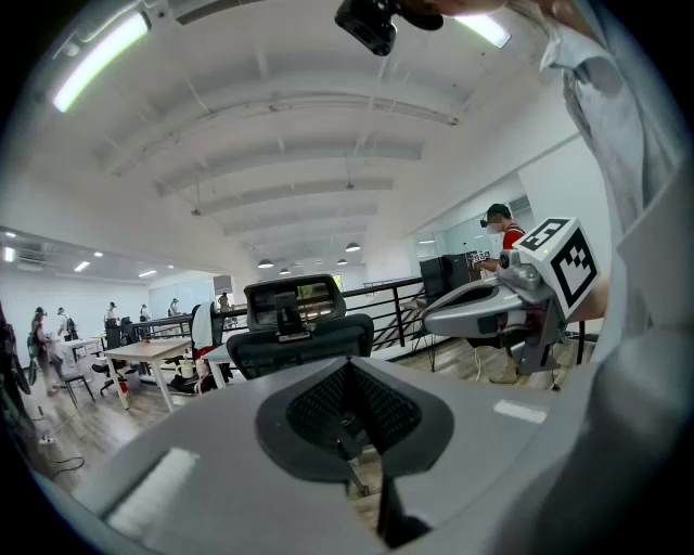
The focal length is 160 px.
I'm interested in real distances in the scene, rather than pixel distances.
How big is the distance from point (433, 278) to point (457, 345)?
3.544 ft

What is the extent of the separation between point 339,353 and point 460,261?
167.2cm

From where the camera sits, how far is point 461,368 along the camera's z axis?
1.403 meters

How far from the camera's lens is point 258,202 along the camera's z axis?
3.543 meters

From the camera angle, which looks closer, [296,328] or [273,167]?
[296,328]

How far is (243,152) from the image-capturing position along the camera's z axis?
6.913 ft

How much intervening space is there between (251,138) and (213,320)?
2742mm

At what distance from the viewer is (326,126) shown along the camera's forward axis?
2050 millimetres

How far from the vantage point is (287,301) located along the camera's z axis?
0.420 metres

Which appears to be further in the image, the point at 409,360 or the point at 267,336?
the point at 409,360

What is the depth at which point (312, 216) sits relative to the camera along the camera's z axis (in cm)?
458.3

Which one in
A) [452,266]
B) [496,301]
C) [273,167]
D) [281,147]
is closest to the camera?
[496,301]

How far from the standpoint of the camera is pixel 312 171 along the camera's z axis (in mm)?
3081

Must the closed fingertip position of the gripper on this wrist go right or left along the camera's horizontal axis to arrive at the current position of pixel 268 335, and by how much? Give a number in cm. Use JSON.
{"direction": "left", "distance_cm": 24.1}

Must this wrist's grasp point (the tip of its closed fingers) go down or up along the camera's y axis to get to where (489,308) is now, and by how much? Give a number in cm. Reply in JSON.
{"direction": "up", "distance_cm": 2.7}

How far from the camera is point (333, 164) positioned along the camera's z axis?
2.946m

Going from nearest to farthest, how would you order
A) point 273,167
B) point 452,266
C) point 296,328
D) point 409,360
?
point 296,328 < point 452,266 < point 409,360 < point 273,167

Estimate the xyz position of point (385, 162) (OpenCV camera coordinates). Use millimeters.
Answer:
(796, -2415, 2947)

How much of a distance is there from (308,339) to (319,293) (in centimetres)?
14.7

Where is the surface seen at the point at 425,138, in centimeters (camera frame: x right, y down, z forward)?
(149.5, -266.9, 237.7)

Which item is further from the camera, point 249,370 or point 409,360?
point 409,360

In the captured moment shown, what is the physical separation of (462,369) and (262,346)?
190.0cm

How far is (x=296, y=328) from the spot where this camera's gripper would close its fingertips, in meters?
0.359

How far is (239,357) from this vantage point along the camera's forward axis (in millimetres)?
454

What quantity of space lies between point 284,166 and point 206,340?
3.221 m

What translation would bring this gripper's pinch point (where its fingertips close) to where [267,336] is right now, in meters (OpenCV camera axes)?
(-0.245, 0.122, 0.329)

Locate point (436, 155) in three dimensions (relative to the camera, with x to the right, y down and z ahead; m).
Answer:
(1.828, -2.509, 2.644)
